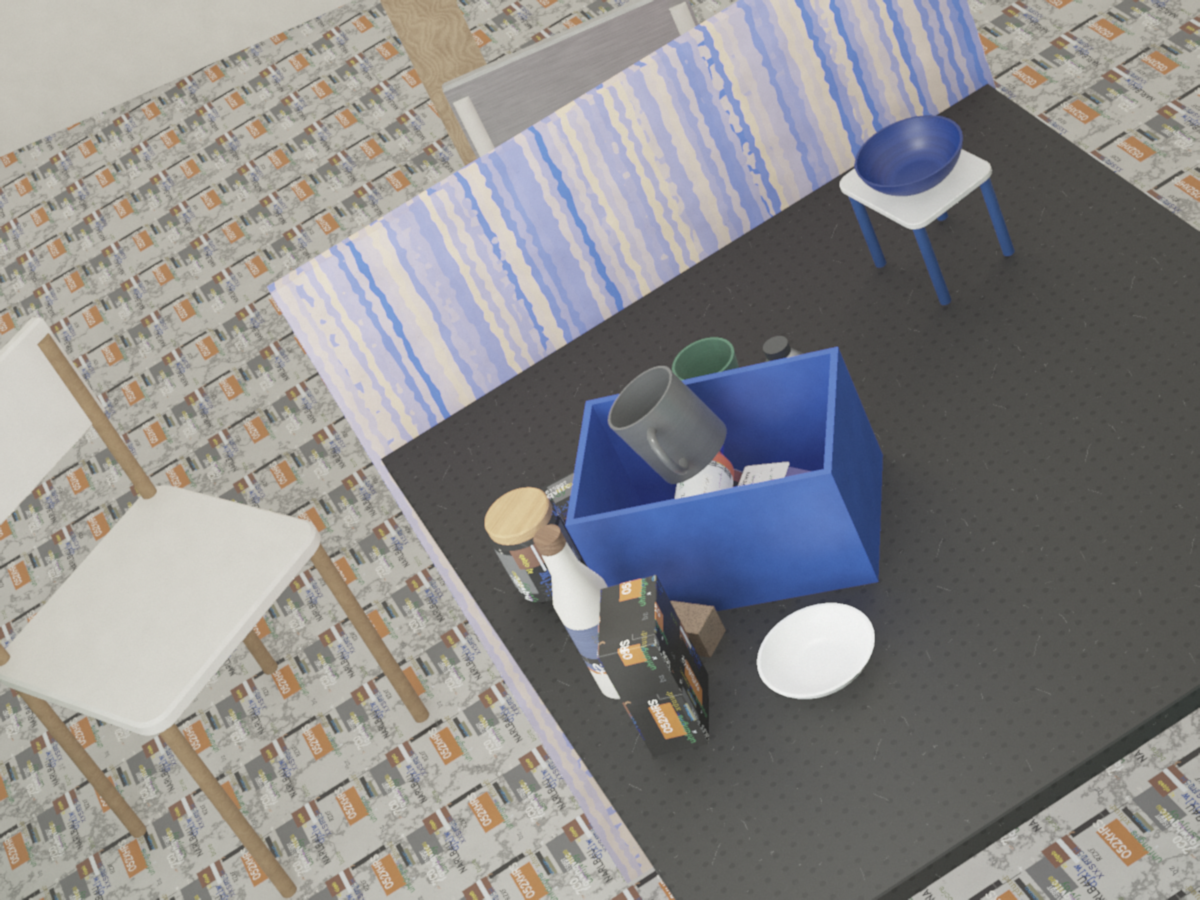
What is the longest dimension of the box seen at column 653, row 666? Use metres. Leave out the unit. 0.19
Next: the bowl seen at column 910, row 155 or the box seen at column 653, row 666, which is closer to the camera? box
